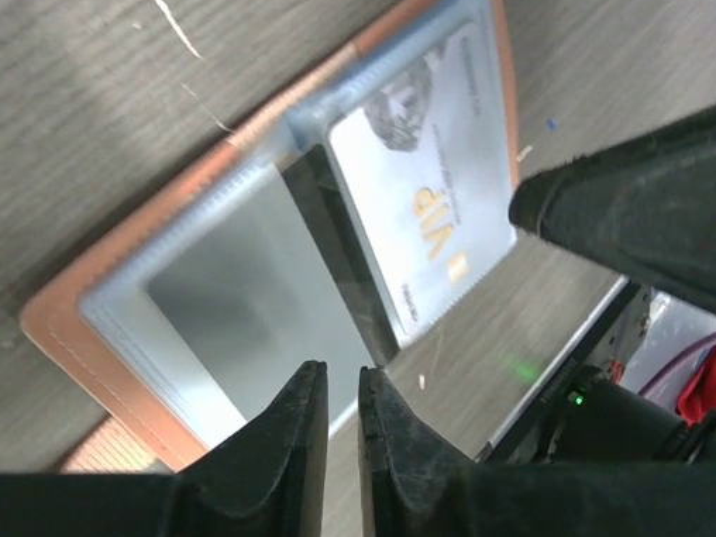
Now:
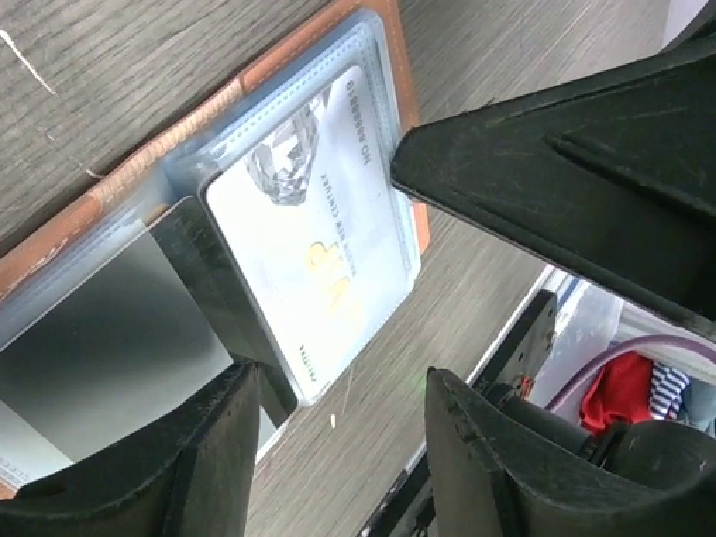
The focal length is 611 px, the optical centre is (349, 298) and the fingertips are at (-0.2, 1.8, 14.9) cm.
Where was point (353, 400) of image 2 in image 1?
[441, 364]
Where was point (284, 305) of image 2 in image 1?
[391, 244]
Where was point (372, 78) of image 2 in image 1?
[478, 42]
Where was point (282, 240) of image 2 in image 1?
[394, 183]
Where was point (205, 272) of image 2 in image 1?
[325, 215]
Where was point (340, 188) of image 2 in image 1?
[450, 139]
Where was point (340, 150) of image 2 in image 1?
[451, 104]
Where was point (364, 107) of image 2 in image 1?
[476, 64]
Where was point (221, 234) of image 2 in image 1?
[341, 176]
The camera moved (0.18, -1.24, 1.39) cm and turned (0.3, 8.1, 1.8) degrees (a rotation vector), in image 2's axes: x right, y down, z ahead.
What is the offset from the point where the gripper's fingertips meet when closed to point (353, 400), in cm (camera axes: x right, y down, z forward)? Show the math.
In image 1: (441, 364)
Lens distortion: small
With the camera's turn undone = (441, 364) rotated by (-0.3, -8.1, -1.8) degrees = (356, 365)
Shift in y = 365 - 400 = -35 px
Pixels from centre = 365 - 298 = 67 px
Depth = (focal length × move down - pixels from centre × move ahead) / shift = (611 × (-1.24) - 67 × 1.39) / (-35) = (-757.64 - 93.13) / (-35) = -850.77 / (-35) = 24.3 cm
Right of the camera = (x - centre x) × depth / focal length = (353 - 349) × 24.3 / 611 = 0.2 cm
Down from the camera = (y - centre y) × depth / focal length = (400 - 298) × 24.3 / 611 = 4.1 cm
Offset = (right, down, depth) - fingertips = (0.2, 4.1, 24.3) - (-0.2, 1.8, 14.9) = (0.4, 2.3, 9.4) cm
Between the fingers? no
